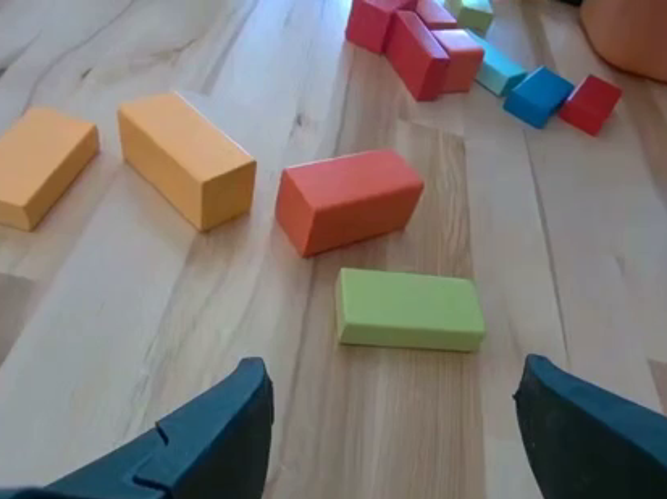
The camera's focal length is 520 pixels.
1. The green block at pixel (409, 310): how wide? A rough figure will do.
About 3 cm.
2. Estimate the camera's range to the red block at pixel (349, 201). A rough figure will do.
About 22 cm.
